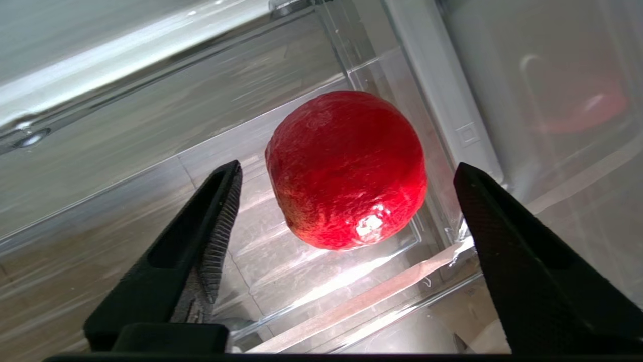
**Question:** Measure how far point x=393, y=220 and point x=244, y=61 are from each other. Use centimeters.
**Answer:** About 18.7 cm apart.

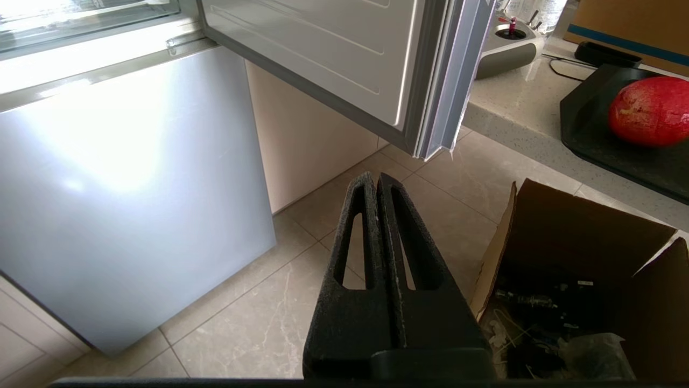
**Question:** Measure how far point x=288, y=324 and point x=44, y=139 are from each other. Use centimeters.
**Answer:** About 81.8 cm apart.

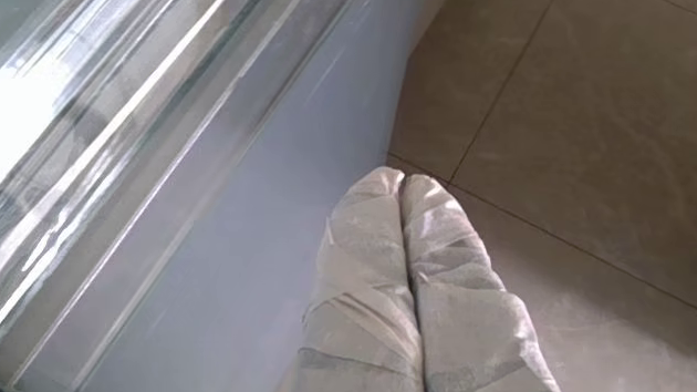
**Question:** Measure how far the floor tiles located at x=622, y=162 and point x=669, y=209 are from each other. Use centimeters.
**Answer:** About 12.1 cm apart.

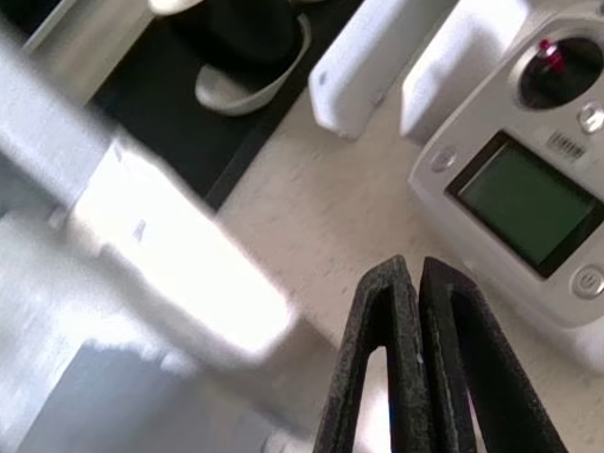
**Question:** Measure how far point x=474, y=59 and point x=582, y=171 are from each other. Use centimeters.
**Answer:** About 15.1 cm apart.

